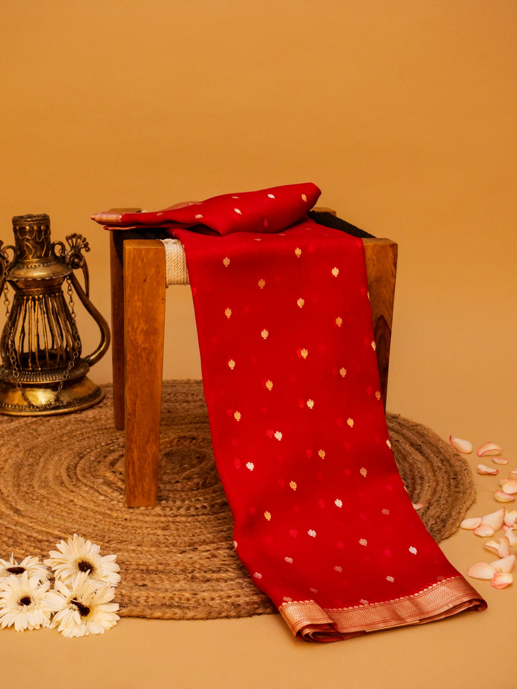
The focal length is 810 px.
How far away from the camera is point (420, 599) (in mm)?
1296

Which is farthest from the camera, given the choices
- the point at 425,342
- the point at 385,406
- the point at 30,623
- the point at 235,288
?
the point at 425,342

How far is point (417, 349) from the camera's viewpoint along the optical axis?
101 inches

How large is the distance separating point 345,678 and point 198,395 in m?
1.15

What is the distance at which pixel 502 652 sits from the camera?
121 cm

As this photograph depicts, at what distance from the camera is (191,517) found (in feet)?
5.15

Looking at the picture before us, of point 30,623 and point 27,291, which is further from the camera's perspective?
point 27,291

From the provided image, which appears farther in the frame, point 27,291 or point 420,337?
point 420,337

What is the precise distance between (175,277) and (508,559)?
78 cm

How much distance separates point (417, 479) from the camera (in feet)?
5.68

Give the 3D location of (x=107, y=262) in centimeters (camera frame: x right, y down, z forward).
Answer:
(-56, -30, 298)

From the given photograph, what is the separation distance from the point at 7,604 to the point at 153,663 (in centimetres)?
26

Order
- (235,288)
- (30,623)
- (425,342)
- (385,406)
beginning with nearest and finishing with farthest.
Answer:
(30,623) < (235,288) < (385,406) < (425,342)

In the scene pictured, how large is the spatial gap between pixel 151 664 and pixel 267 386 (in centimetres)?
53

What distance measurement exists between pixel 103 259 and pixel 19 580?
1.83 m

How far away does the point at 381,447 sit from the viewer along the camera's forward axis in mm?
1560

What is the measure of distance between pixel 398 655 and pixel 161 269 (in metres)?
0.76

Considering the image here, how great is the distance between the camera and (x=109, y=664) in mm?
1172

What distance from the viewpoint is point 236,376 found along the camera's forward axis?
1.48 m

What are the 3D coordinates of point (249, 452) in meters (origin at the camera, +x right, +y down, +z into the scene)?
(-0.02, 0.19, 1.46)

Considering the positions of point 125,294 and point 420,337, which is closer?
point 125,294

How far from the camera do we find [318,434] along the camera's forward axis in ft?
4.98

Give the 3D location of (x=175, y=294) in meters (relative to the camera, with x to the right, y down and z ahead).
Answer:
(-0.31, -0.19, 2.99)
